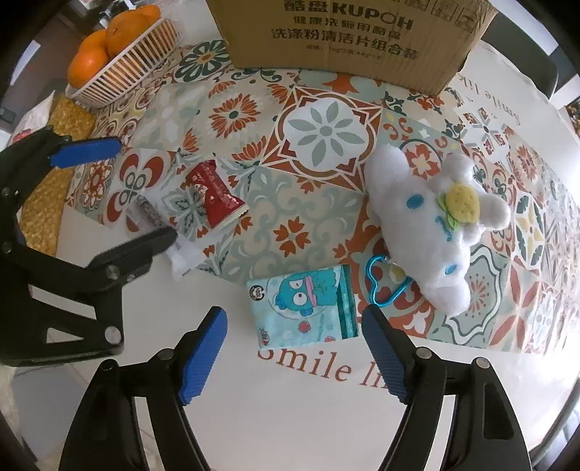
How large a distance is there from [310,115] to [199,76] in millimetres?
159

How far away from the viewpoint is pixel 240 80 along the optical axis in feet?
0.619

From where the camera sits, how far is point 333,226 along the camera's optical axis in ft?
0.567

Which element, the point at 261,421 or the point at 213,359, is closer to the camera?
the point at 213,359

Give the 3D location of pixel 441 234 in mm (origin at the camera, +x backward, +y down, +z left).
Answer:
(-115, -9, -90)

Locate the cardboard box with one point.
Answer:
(347, 32)

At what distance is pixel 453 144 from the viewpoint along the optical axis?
0.167 m

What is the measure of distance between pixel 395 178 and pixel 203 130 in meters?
0.182

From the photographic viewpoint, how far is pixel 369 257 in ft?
0.555

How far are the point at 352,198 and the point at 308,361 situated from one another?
13.8cm

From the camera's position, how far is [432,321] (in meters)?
0.161

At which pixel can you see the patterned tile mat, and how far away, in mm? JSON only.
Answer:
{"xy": [326, 130], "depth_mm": 177}

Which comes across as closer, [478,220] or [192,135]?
[478,220]

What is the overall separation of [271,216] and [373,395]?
0.183 m

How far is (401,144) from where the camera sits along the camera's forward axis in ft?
0.562

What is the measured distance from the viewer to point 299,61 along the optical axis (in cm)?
16.8

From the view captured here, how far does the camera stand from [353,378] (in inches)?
6.49

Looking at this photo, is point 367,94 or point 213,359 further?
point 367,94

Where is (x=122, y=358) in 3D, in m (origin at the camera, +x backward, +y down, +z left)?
(-0.185, 0.131, 0.205)
